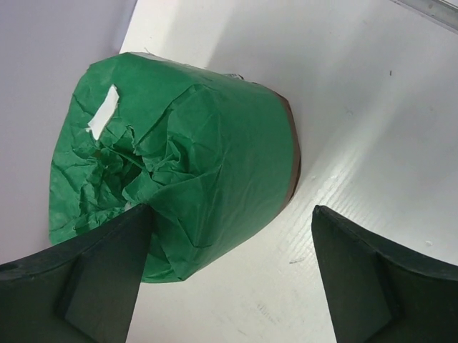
Operator: the green roll at x=177, y=142 less than 9 cm from the end effector fingertips
Robot: Yes.
